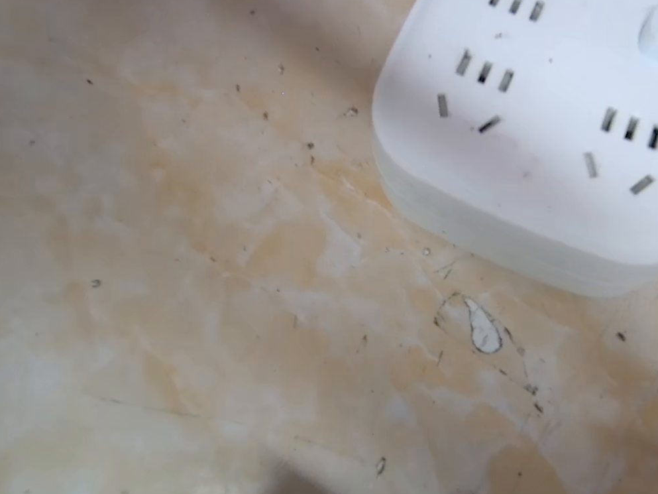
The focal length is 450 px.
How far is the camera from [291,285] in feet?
0.47

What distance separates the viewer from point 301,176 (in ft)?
0.52

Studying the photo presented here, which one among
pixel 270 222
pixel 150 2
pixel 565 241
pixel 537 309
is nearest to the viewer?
pixel 565 241

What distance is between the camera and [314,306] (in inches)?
5.51

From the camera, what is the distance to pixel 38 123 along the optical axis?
0.595ft

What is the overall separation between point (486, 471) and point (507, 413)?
1.6 centimetres

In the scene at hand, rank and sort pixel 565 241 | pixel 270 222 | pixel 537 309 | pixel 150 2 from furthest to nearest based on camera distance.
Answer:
pixel 150 2, pixel 270 222, pixel 537 309, pixel 565 241

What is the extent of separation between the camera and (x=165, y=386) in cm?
13.9

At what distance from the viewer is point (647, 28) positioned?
0.12m

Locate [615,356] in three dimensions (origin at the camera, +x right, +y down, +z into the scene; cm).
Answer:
(8.6, 3.0, 11.9)

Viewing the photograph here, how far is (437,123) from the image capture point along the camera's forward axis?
12.1 centimetres

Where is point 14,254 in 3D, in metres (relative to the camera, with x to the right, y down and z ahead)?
(-0.100, 0.004, 0.163)

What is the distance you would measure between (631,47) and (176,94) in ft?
0.50

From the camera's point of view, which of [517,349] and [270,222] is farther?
[270,222]

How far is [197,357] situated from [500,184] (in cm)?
10.0

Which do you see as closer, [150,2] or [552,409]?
[552,409]

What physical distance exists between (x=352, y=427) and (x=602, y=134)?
4.03 inches

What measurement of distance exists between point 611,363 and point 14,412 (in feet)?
0.58

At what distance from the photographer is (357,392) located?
128 millimetres

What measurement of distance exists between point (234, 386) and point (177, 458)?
0.02 metres

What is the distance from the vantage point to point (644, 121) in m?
0.11

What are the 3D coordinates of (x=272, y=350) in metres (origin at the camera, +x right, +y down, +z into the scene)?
(-0.016, 0.030, 0.137)
